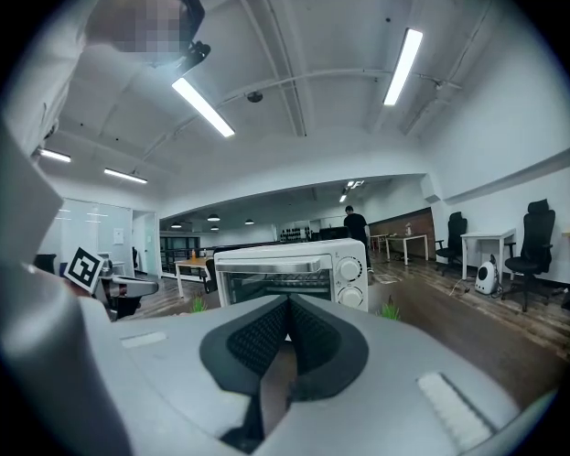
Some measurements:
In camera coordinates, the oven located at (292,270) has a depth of 11.4 inches.
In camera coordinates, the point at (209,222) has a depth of 189.7 inches.
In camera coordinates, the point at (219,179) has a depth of 126.0 inches.
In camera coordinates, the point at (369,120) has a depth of 85.4 inches.
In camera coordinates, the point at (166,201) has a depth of 149.6 inches.
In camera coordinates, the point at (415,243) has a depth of 125.7 inches.
